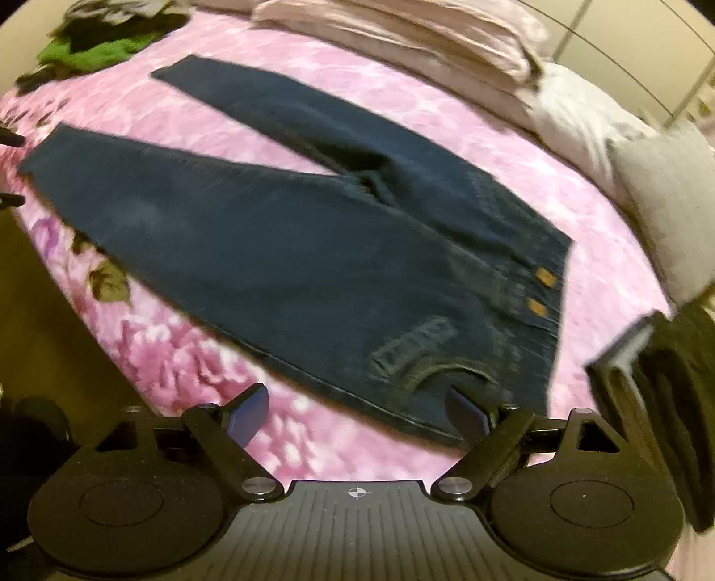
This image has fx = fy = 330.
quick q: the pink floral bedspread at pixel [187, 362] under 10 cm from the cam?
A) No
B) Yes
A) No
How far do you reckon the pink floral bedspread at pixel [187, 362] is from the waistband at pixel [547, 291]?
A) 86.8 cm
B) 23.1 cm
C) 168.3 cm
D) 44.8 cm
D) 44.8 cm
Quick one: depth of the spot at pixel [254, 474]?
A) 3.2 cm
B) 6.1 cm
C) 11.6 cm
D) 22.1 cm
B) 6.1 cm
the depth at the spot at pixel [548, 313]?
A) 20.3 cm
B) 37.6 cm
B) 37.6 cm
Length of the straight line joining the spot at pixel [254, 474] and the spot at pixel [486, 194]?
A) 49.6 cm
B) 159.0 cm
C) 27.7 cm
D) 88.9 cm
A) 49.6 cm
Where along the depth axis is the spot at pixel [242, 253], counting from the camera?
A) 67.3 cm
B) 34.6 cm
B) 34.6 cm
